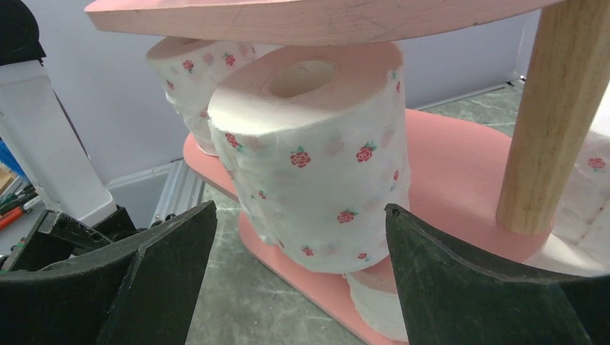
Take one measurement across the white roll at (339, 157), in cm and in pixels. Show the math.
True span ≈ 10.0 cm
Endpoints: (225, 166), (406, 153)
Span in the image = √((406 − 225)² + (166 − 153)²) = 181 px
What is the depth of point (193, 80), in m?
0.283
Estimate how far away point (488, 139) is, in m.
0.264
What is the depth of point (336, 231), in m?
0.174
